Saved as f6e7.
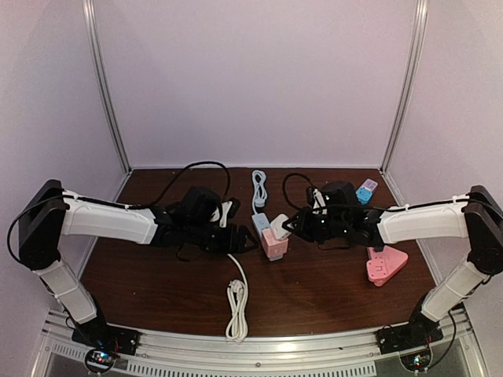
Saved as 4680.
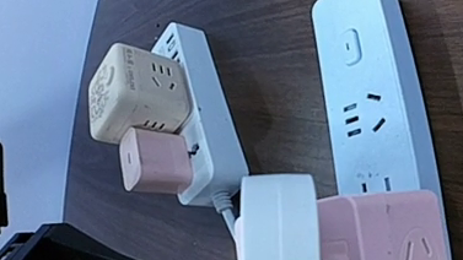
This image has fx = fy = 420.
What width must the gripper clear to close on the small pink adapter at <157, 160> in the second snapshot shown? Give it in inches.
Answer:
2.0 inches
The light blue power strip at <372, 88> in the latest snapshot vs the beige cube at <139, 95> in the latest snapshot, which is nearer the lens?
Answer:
The light blue power strip
